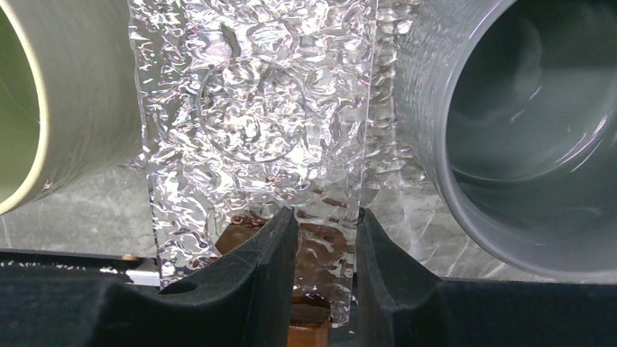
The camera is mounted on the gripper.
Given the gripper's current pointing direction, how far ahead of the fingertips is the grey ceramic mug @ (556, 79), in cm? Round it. It's 6 cm.
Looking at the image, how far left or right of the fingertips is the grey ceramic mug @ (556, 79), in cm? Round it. Just about 10 cm right.
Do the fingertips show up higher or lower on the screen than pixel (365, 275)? In the image, the fingertips appear higher than pixel (365, 275).
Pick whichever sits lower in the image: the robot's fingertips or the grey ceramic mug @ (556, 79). The robot's fingertips are lower in the image.
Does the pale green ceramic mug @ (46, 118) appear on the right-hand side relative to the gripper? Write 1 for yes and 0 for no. 0
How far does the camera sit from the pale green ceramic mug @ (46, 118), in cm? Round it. The depth is 11 cm.
